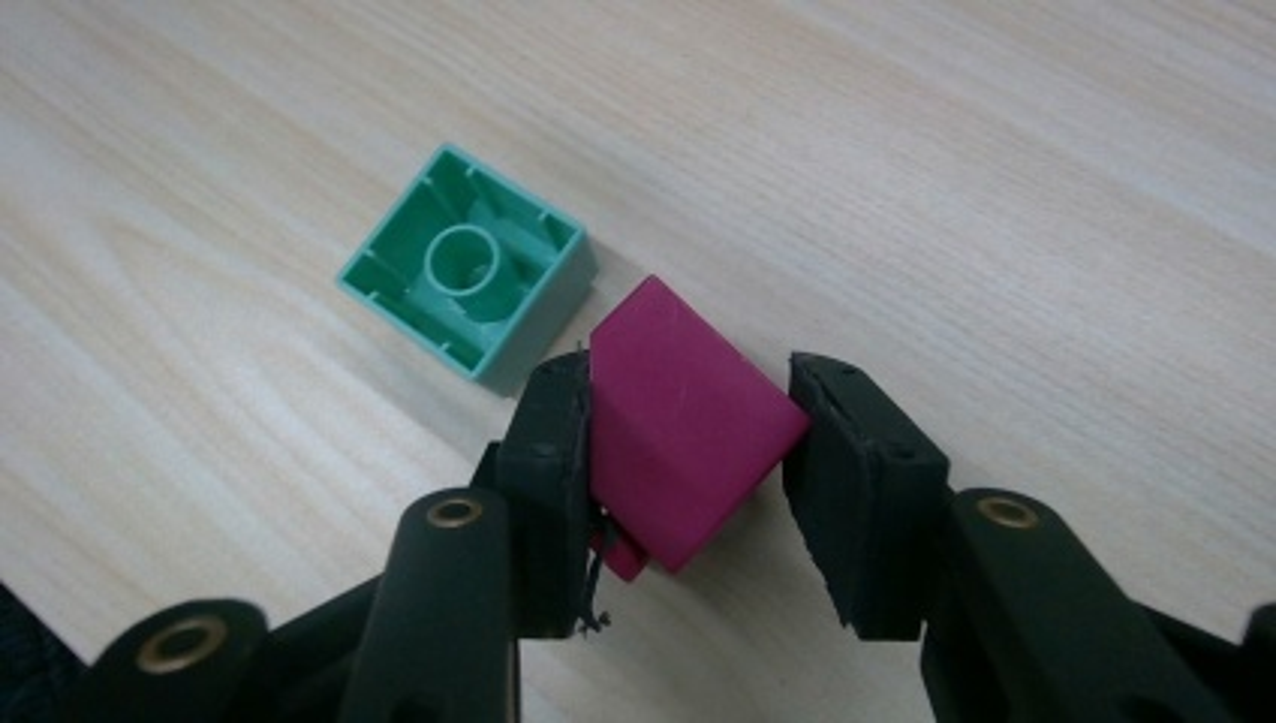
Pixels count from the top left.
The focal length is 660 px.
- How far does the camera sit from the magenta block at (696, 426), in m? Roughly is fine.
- Roughly 0.09 m.
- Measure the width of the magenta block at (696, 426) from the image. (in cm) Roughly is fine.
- Roughly 3 cm.
